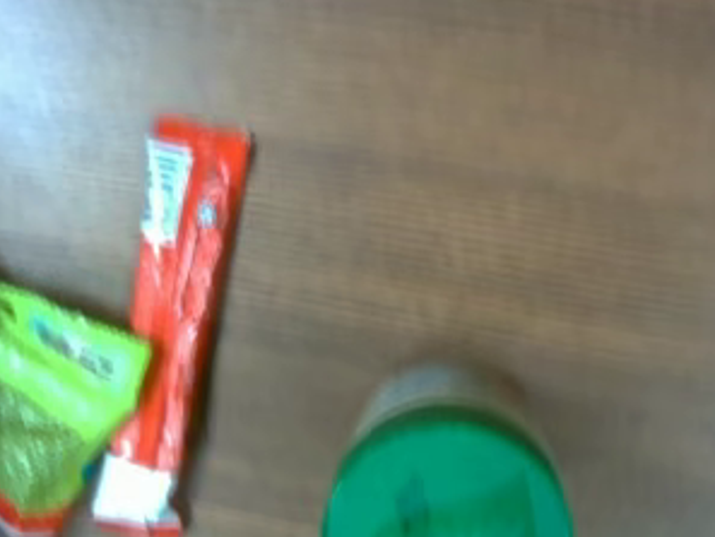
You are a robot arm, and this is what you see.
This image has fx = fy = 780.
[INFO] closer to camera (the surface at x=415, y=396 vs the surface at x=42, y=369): the surface at x=415, y=396
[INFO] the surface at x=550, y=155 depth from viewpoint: 269 millimeters
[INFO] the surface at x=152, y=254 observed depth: 279 millimeters
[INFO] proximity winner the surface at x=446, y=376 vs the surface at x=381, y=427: the surface at x=381, y=427
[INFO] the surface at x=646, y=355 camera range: 270 millimeters
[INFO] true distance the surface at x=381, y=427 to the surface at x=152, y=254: 113 millimeters
